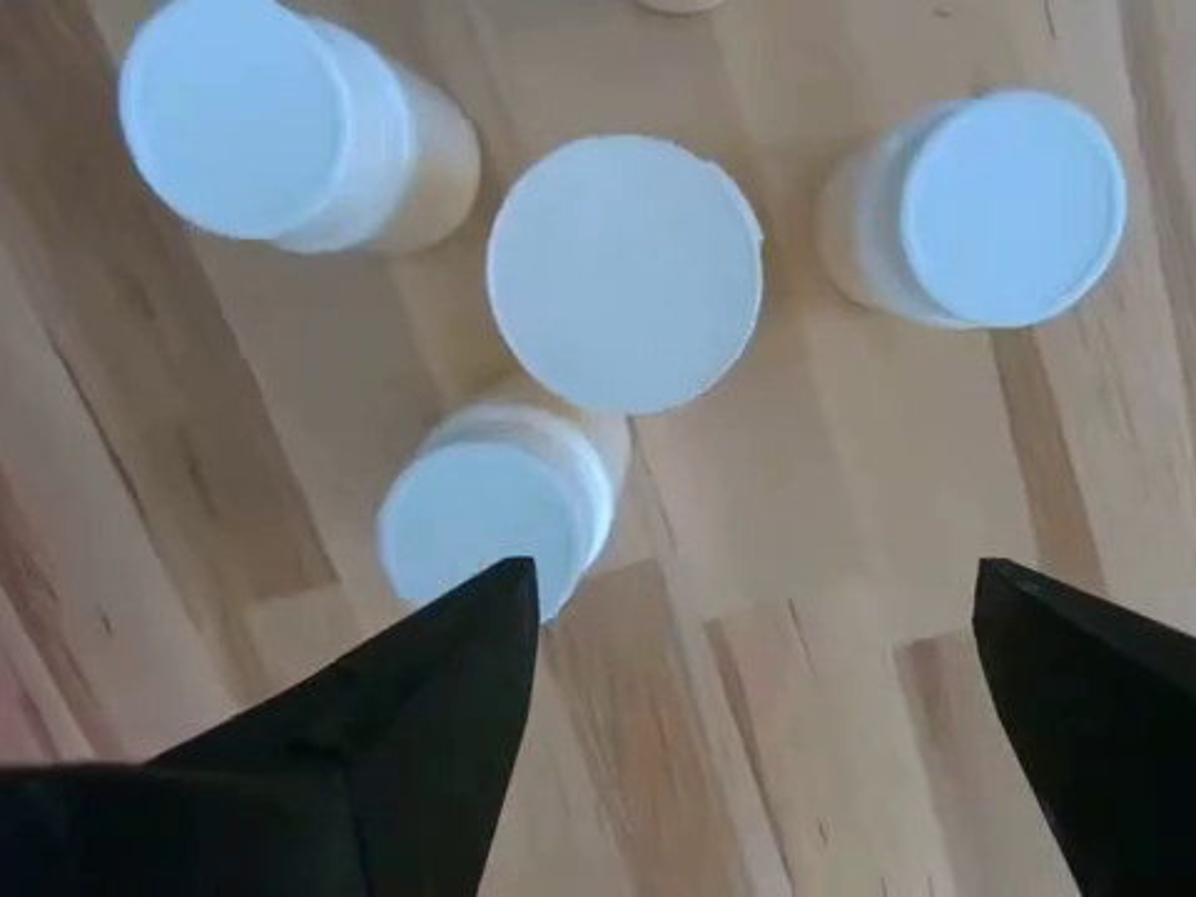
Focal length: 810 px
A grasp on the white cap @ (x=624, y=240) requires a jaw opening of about 4.4 cm.
